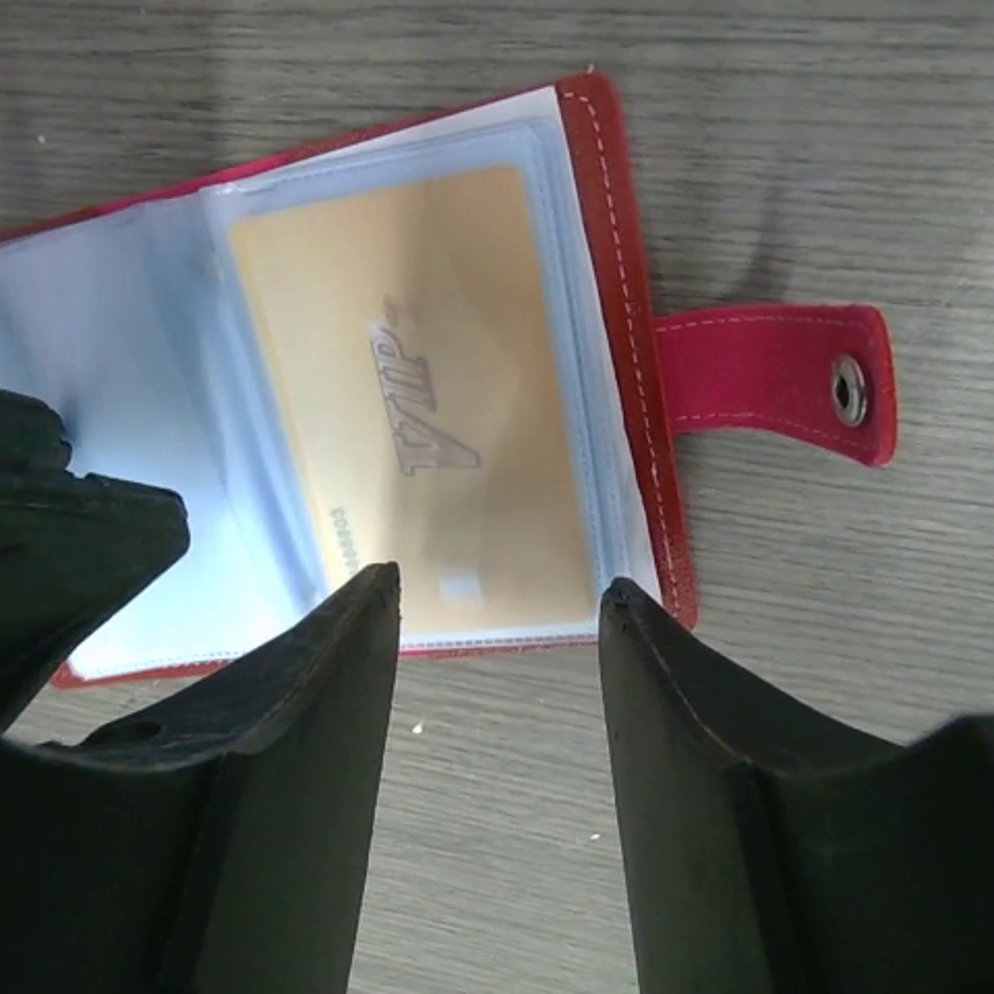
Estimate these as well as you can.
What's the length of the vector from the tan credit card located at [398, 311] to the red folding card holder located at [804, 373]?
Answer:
0.069 metres
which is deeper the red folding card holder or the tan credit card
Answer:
The tan credit card
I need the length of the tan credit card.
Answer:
0.085 metres
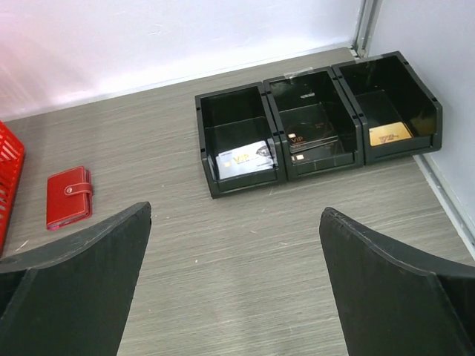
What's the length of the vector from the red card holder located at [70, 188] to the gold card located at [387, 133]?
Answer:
0.546 metres
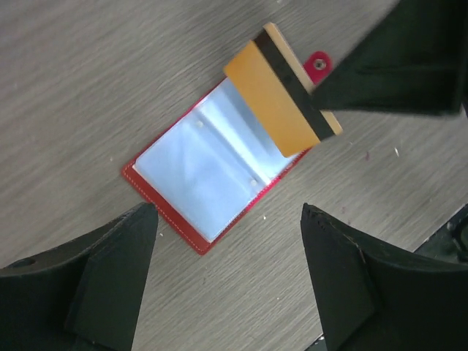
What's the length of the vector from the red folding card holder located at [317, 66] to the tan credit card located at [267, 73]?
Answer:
0.076 metres
